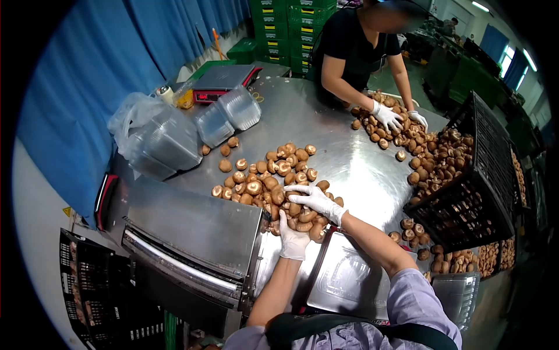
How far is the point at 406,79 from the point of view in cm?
63.1

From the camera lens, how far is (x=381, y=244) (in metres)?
0.329

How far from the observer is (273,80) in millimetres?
869

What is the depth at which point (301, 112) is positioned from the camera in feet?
2.499

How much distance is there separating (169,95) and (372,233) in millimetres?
1125

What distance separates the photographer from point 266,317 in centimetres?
31.8

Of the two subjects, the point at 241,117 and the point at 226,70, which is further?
the point at 226,70

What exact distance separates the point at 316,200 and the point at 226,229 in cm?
23.6

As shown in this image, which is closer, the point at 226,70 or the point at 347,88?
the point at 347,88

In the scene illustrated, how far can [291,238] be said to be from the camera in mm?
426

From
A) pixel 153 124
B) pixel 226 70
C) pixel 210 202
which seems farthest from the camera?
pixel 226 70

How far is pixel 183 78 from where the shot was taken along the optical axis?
1389 millimetres

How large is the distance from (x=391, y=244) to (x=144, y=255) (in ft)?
2.254

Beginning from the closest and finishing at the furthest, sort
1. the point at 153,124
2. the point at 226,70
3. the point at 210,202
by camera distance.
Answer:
the point at 210,202 < the point at 153,124 < the point at 226,70

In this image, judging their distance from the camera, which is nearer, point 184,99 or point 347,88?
point 347,88

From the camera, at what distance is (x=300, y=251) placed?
1.319ft

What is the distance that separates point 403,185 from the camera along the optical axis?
1.977 feet

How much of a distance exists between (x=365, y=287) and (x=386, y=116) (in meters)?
0.633

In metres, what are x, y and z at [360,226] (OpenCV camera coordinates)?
(0.173, 0.108, 0.380)

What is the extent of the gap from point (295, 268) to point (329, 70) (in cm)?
68.5

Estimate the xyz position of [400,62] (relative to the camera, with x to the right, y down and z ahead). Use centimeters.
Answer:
(55.3, -56.7, 59.4)

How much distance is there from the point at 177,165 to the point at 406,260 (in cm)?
78.8

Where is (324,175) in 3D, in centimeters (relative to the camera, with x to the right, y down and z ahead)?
(14.1, -1.5, 64.5)
